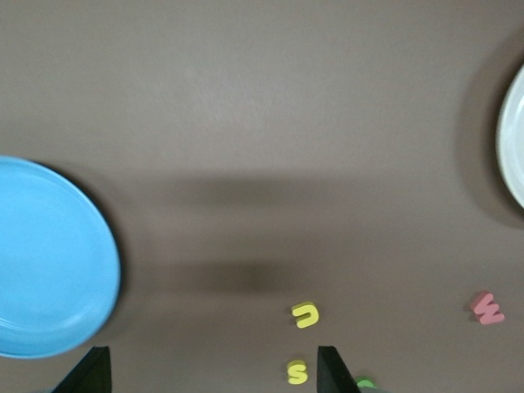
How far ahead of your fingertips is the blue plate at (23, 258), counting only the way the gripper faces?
0.181 metres
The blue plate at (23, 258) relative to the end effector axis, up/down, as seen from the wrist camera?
up: 0.010 metres
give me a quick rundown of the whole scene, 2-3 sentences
A plain grey-brown surface seen from above, with a blue plate at the left edge and part of a white round dish at the right edge. A few small letter-shaped pieces in yellow and pink lie toward the bottom and right, with a bit of something green at the bottom edge. Two dark gripper fingers poke in from the bottom.
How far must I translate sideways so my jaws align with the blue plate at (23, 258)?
left: 0.202 metres
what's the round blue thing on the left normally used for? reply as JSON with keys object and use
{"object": "plate", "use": "serving or holding food"}
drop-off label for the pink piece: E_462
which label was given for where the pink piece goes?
E_462
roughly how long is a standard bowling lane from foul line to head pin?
60 feet, about 18.3 m
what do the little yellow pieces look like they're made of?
They look like foam or soft plastic.
